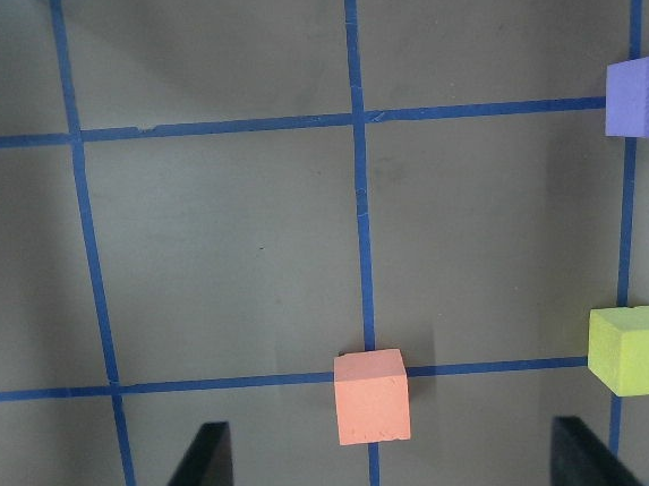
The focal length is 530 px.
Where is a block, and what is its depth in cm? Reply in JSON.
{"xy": [639, 346], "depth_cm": 42.7}
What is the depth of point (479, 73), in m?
0.44
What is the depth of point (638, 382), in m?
0.43
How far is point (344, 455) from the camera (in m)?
0.51
